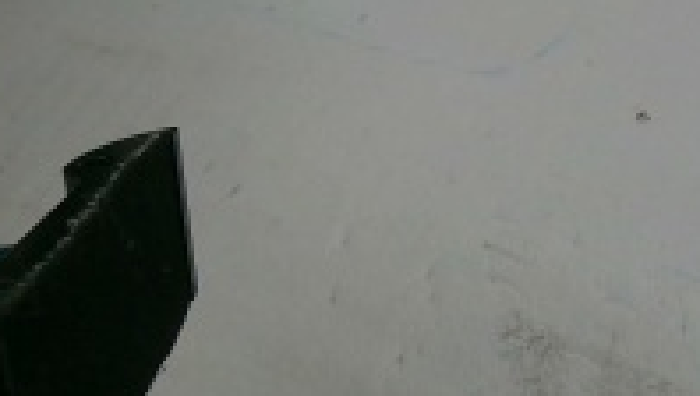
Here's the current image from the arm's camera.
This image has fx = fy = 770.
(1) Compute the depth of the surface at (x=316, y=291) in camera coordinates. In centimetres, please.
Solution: It's about 23.1 cm away.
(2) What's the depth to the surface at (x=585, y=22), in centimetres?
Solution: Close to 27.7 cm.
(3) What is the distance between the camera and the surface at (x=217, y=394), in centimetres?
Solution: 21.8 cm, roughly.
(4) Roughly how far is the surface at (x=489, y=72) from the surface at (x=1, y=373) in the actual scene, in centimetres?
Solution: It comes to 22.5 cm.
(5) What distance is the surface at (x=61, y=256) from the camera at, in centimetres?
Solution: It's 7.4 cm away.
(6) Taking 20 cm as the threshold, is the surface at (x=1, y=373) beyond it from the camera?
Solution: no
